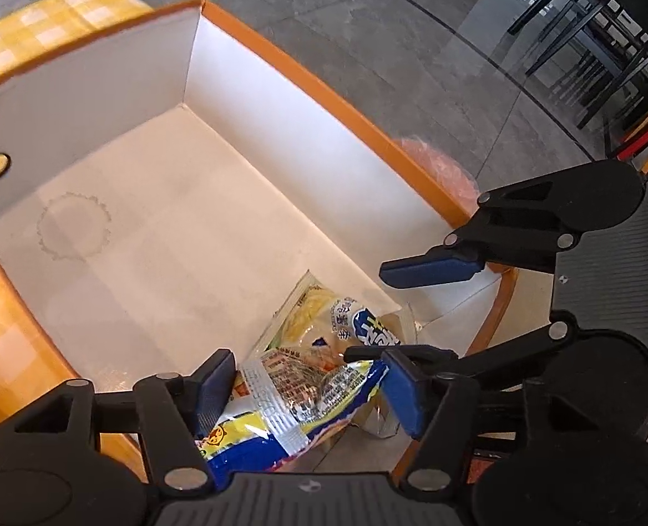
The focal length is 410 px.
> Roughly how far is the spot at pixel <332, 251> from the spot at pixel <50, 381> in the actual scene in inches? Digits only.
8.9
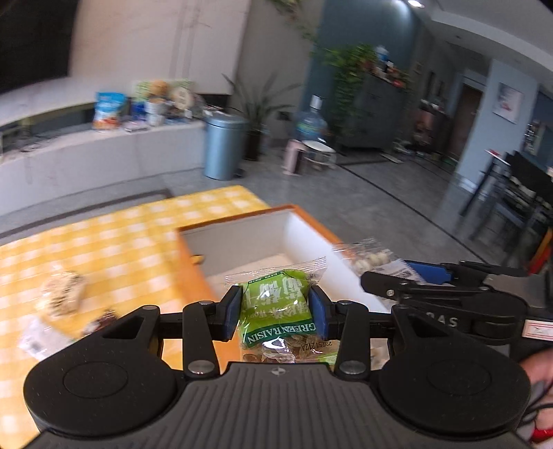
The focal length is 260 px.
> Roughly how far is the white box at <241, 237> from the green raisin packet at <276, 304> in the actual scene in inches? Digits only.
11.1
